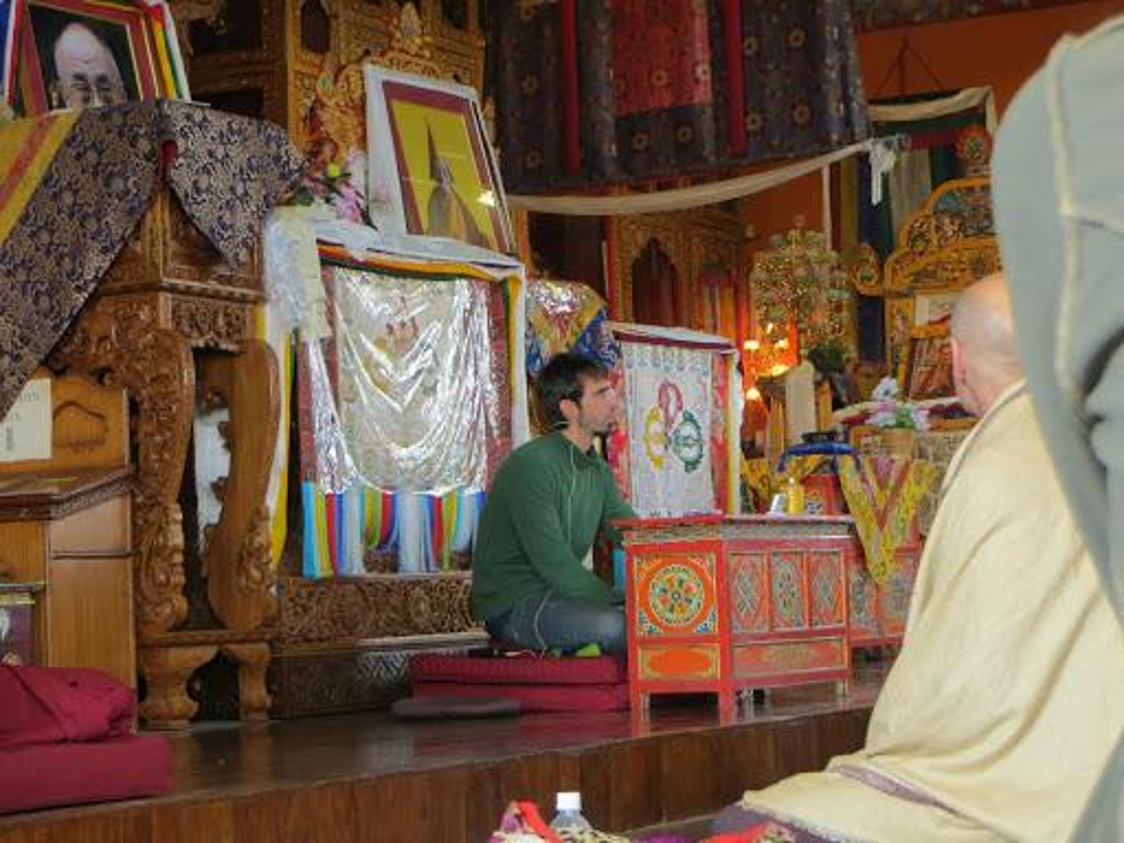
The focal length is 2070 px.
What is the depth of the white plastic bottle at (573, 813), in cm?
318.1
